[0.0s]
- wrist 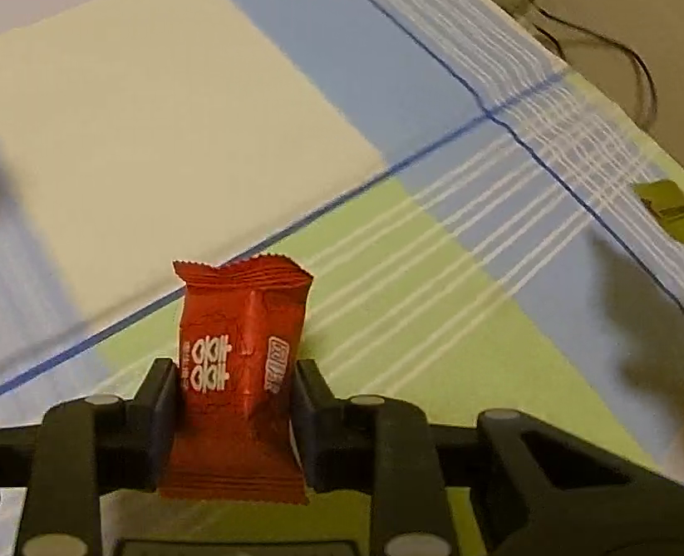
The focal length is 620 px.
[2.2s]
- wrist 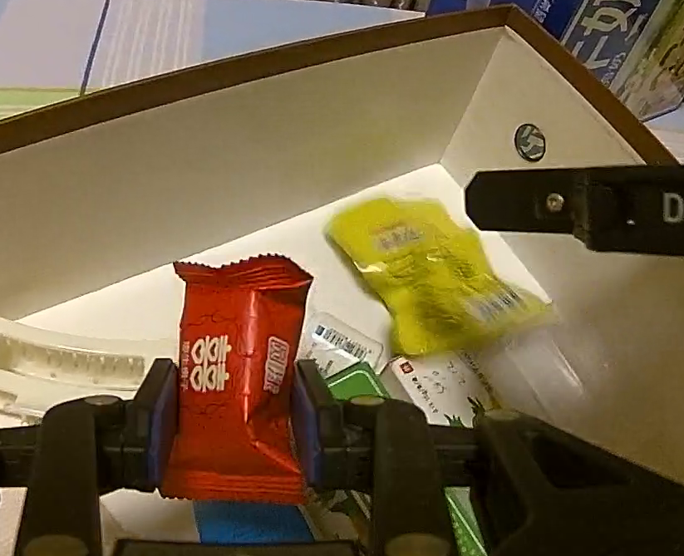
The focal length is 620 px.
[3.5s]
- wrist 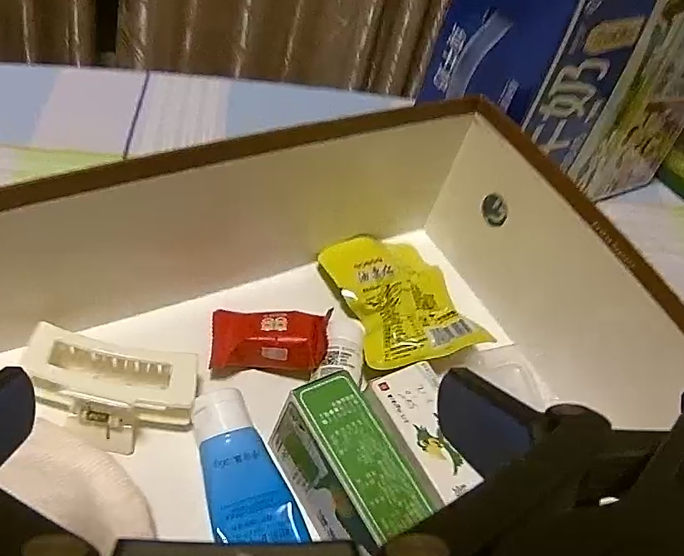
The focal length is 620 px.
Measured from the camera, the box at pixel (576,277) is 34.1 centimeters away.
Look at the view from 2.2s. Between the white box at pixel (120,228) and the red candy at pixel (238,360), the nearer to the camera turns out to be the red candy.
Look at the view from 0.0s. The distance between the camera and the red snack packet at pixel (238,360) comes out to 14.0 centimeters.
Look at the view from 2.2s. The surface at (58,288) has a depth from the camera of 24.5 centimeters.
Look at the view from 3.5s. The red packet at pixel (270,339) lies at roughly 31.9 centimeters from the camera.
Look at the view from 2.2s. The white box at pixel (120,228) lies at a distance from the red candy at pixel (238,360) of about 12.4 centimeters.
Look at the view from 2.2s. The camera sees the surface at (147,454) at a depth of 9.9 centimeters.
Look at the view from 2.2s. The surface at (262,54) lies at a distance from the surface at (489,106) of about 15.4 centimeters.
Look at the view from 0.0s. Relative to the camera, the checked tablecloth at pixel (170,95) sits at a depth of 26.4 centimeters.
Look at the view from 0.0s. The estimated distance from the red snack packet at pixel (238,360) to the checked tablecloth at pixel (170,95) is 16.8 centimeters.
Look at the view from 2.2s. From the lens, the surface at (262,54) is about 20.9 centimeters away.
